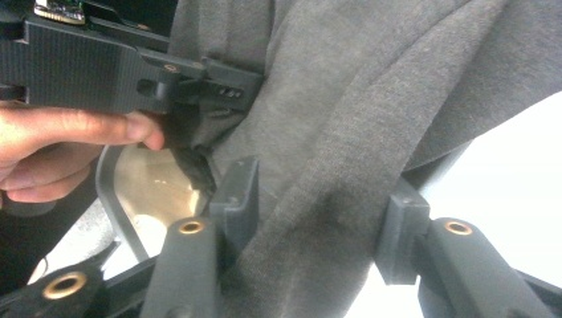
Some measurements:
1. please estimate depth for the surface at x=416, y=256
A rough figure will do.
7 cm, roughly.
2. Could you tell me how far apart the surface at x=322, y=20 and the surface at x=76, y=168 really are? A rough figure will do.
About 16 cm, straight-line.
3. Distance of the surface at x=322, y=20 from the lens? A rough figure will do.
16 cm from the camera.
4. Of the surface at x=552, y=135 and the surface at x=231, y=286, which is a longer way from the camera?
The surface at x=552, y=135 is the farther one.
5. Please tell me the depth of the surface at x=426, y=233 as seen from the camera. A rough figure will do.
It's roughly 7 cm from the lens.
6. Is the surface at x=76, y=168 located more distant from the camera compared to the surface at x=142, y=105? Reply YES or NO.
YES
